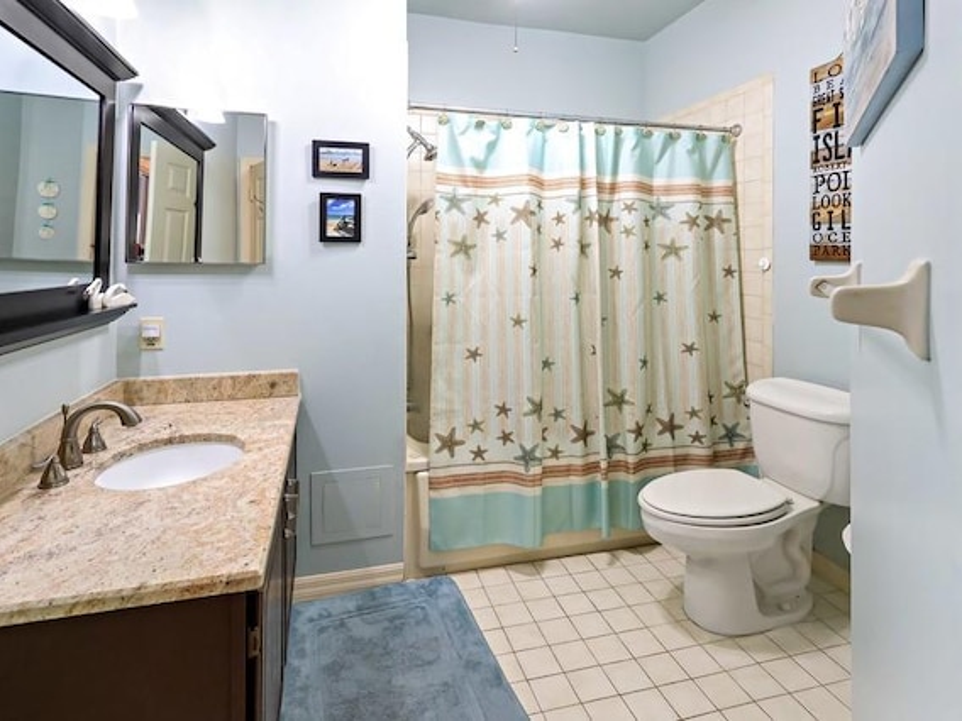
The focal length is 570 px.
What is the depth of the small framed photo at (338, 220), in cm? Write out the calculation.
Edge pixels: (340, 193), (340, 243)
Physical span ≈ 18.5 cm
Span in pixels = 243 − 193 = 50 px
Depth = focal length × physical span ÷ span in pixels = 570 × 18.5 ÷ 50 = 210.9 cm
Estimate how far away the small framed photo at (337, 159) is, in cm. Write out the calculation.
Edge pixels: (311, 159), (370, 161)
Physical span ≈ 21.5 cm
Span in pixels = √((370 − 311)² + (161 − 159)²) = 59 px
Depth = focal length × physical span ÷ span in pixels = 570 × 21.5 ÷ 59 = 207.7 cm
